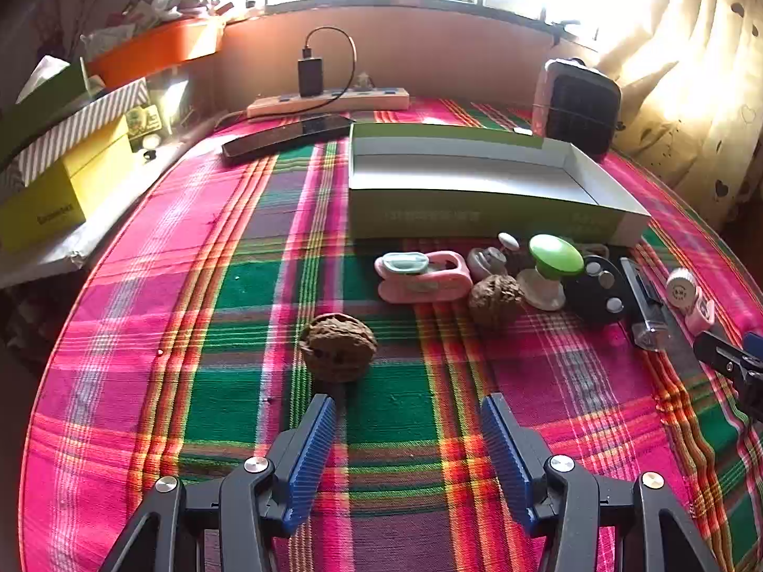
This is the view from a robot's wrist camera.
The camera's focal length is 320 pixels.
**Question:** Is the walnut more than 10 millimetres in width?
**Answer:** Yep.

